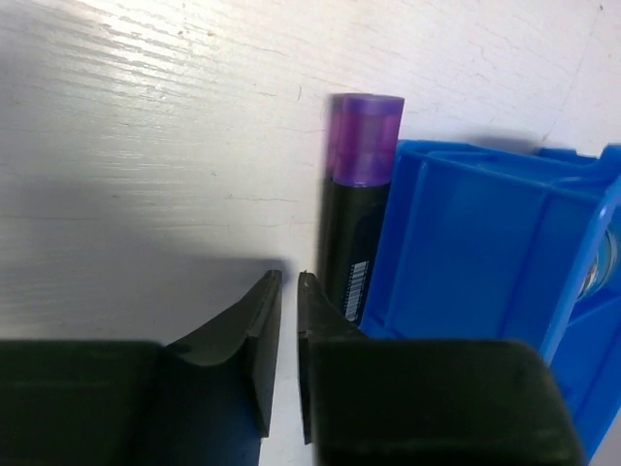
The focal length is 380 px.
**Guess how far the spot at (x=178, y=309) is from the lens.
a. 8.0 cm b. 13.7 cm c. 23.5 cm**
b. 13.7 cm

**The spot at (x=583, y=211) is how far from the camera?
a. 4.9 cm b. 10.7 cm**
b. 10.7 cm

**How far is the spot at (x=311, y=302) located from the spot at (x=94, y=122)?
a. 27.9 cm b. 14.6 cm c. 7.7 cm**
c. 7.7 cm

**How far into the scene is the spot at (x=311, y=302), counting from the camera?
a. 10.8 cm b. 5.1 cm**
a. 10.8 cm

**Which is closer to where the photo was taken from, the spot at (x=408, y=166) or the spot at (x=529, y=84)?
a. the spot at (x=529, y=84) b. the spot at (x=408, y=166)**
b. the spot at (x=408, y=166)

